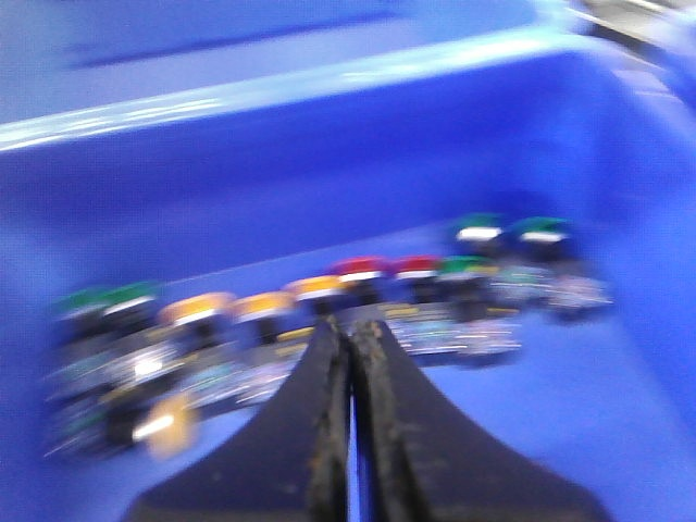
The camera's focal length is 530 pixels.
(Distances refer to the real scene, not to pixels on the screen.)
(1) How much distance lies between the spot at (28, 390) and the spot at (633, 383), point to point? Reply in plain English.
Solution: It comes to 394 millimetres.
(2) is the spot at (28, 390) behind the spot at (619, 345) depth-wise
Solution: No.
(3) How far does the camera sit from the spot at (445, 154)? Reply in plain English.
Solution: Estimated at 387 millimetres.
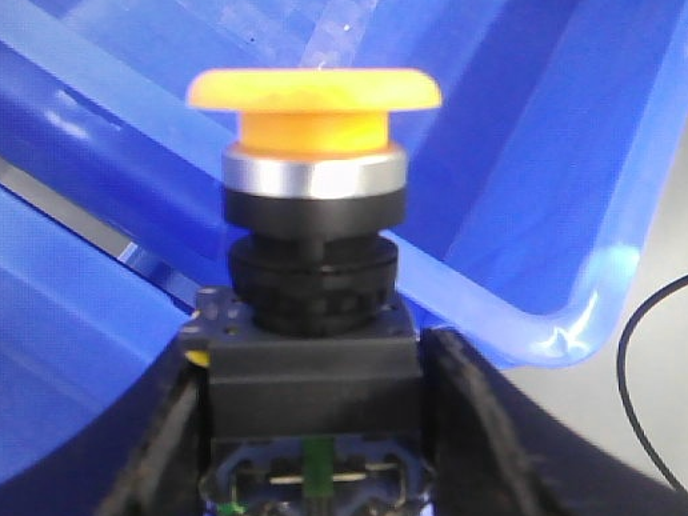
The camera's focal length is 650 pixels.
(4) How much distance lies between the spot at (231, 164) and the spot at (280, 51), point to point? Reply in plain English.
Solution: It comes to 311 millimetres.
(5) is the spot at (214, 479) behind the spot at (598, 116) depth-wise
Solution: No.
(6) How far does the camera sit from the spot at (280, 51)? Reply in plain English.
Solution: Estimated at 388 millimetres.
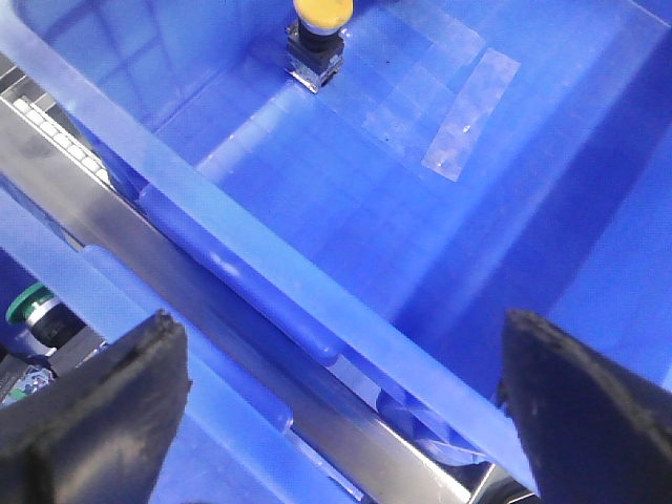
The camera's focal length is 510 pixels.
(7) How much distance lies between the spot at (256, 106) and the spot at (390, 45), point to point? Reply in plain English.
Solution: It comes to 122 millimetres.
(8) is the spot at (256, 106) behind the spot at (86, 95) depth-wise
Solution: Yes.
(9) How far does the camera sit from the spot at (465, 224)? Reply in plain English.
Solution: Estimated at 367 millimetres.
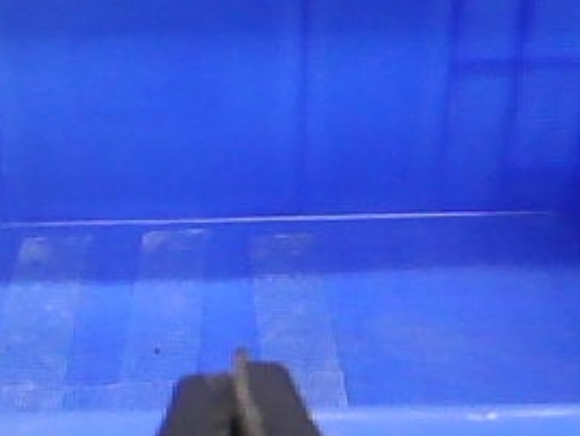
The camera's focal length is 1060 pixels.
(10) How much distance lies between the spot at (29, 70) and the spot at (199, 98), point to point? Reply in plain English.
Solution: It comes to 75 millimetres.
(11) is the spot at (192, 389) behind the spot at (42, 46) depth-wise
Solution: No.
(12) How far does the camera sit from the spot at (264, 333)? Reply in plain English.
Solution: Estimated at 434 millimetres.
